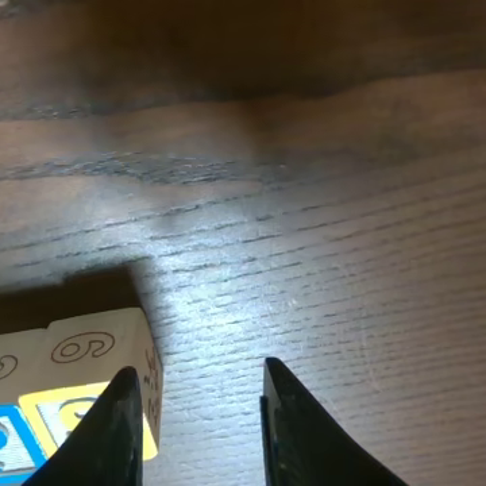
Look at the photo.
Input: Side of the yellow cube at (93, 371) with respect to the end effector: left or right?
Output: left
